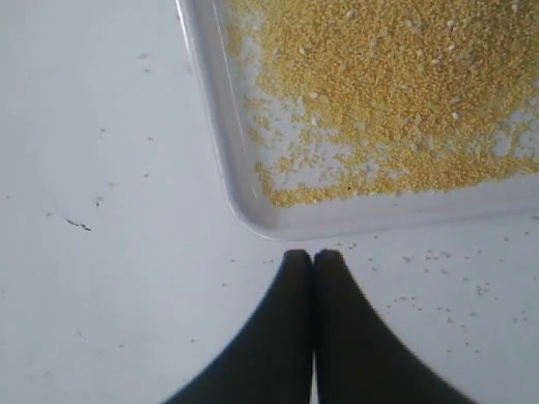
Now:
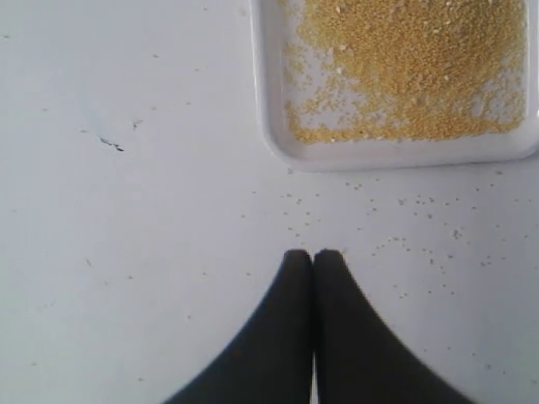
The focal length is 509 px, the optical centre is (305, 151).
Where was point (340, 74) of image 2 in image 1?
[315, 125]
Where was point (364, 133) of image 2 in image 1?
[352, 189]
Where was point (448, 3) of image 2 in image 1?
[450, 22]
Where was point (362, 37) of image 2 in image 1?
[337, 80]
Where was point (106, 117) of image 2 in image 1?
[67, 199]
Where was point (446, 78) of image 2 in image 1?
[454, 115]
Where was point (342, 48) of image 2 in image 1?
[314, 95]
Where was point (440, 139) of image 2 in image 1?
[451, 188]
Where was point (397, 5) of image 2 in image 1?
[379, 35]
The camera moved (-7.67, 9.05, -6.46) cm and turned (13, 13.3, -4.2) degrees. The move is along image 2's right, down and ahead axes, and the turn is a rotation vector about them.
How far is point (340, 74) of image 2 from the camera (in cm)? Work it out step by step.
In image 1: (315, 125)
Lens distortion: small
Without the rotation = (315, 125) rotated by (-13, -13.3, 4.2) degrees = (192, 239)
Disparity in y = 239 - 74 = 165 px
Pixels from centre = 239 - 151 = 88 px
Depth = (focal length * move down - pixels from centre * move ahead) / disparity = (509 * 9.05 - 88 * (-6.46)) / 165 = (4606.45 - (-568.48)) / 165 = 5174.93 / 165 = 31.4 cm
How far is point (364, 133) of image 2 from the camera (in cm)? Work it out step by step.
In image 1: (352, 189)
Lens distortion: small
Without the rotation = (352, 189) rotated by (-13, -13.3, 4.2) degrees = (225, 309)
Disparity in y = 309 - 133 = 176 px
Pixels from centre = 309 - 151 = 158 px
Depth = (focal length * move down - pixels from centre * move ahead) / disparity = (509 * 9.05 - 158 * (-6.46)) / 176 = (4606.45 - (-1020.68)) / 176 = 5627.13 / 176 = 32.0 cm
